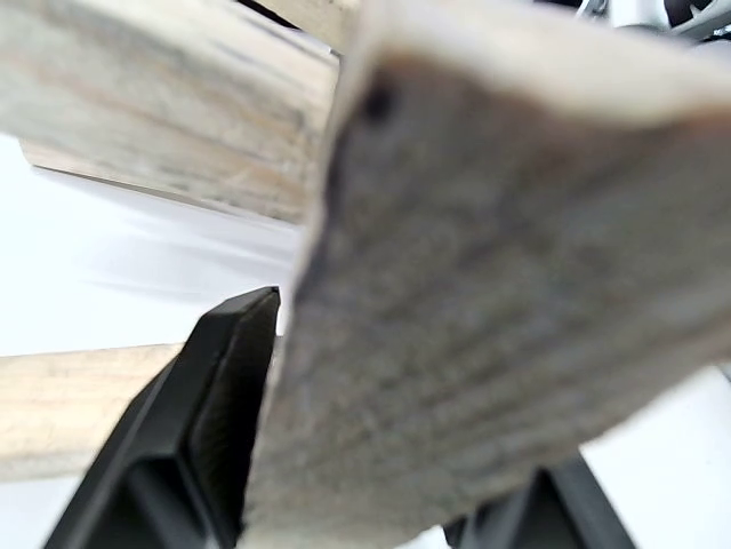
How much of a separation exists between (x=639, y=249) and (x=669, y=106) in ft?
0.05

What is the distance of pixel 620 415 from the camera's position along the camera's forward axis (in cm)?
5.0

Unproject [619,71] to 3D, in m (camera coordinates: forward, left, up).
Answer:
(0.039, -0.029, 0.025)

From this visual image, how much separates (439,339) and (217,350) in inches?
1.53

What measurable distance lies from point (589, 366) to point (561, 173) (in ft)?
0.09

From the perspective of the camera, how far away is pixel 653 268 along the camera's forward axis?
0.04m

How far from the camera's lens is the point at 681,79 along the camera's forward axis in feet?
0.13

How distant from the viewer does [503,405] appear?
0.163ft

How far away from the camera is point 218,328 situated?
6.5cm

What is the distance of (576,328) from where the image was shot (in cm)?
4.3

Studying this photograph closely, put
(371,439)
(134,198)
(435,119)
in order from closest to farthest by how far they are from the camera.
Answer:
1. (435,119)
2. (371,439)
3. (134,198)

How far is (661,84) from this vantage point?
38mm

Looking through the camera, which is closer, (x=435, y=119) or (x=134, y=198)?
(x=435, y=119)

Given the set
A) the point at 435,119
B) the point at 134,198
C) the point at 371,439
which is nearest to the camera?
the point at 435,119

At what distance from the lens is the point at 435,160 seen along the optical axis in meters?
0.04

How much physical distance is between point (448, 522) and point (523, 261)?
5.1 centimetres

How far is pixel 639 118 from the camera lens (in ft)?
0.11

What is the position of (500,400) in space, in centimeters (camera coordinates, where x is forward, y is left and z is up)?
(4.9, -2.0, -1.6)

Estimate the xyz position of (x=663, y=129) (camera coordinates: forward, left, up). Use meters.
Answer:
(0.033, -0.029, 0.015)
